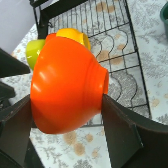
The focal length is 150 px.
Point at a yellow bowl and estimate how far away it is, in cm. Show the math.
Position in the image: (75, 35)
Endpoints: (58, 29), (89, 42)
Apparent size = sqrt((89 - 58)^2 + (42 - 29)^2) = 34 px
Physical size: about 8.8 cm
Depth = focal length * physical size / apparent size = 150 * 8.8 / 34 = 38.8 cm
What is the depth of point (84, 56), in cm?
13.8
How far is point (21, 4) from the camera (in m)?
0.615
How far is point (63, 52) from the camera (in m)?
0.134
